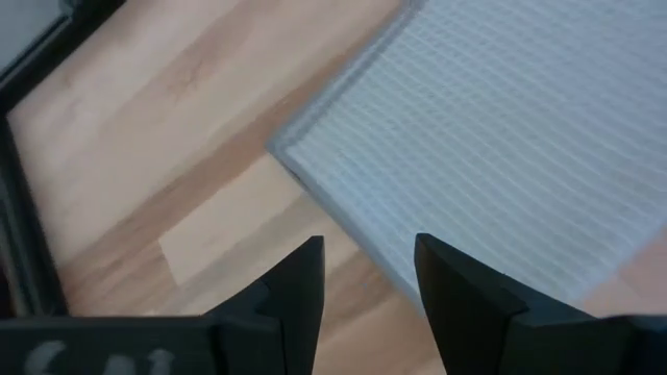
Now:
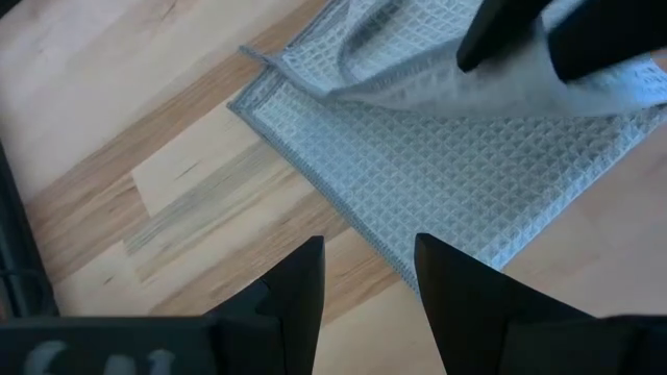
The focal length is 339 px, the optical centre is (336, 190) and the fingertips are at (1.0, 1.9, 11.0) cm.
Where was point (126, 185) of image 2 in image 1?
[154, 253]
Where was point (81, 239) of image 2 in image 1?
[113, 306]
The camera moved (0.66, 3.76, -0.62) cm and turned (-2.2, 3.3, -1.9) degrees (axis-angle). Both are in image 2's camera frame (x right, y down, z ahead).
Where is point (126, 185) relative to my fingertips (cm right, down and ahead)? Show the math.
Match in image 1: (154, 253)
Lens distortion: small
Without the rotation = (154, 253) rotated by (2.2, -3.3, 1.9) degrees = (127, 235)
Shift in y = 235 - 185 = 50 px
Pixels from centre = 235 - 190 = 45 px
Depth = (focal length * move down - pixels from centre * move ahead) / shift = (339 * 3.76 - 45 * (-0.62)) / 50 = (1274.64 - (-27.9)) / 50 = 1302.54 / 50 = 26.1 cm
Right of the camera ~ -16.4 cm
Down from the camera ~ -0.4 cm
From the fingertips = (right, down, depth) - fingertips = (-16.4, -0.4, 26.1) - (1.0, 1.9, 11.0) = (-17.4, -2.3, 15.1) cm
Is that point where the fingertips would close? no
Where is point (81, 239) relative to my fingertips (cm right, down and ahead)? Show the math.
Match in image 1: (113, 306)
Lens distortion: small
Without the rotation = (113, 306) rotated by (2.2, -3.3, 1.9) degrees = (83, 288)
Shift in y = 288 - 239 = 49 px
Pixels from centre = 288 - 190 = 98 px
Depth = (focal length * move down - pixels from centre * move ahead) / shift = (339 * 3.76 - 98 * (-0.62)) / 49 = (1274.64 - (-60.76)) / 49 = 1335.4 / 49 = 27.3 cm
Right of the camera ~ -20.9 cm
Down from the camera ~ 3.9 cm
From the fingertips = (right, down, depth) - fingertips = (-20.9, 3.9, 27.3) - (1.0, 1.9, 11.0) = (-21.9, 2.0, 16.3) cm
Is that point where the fingertips would close? no
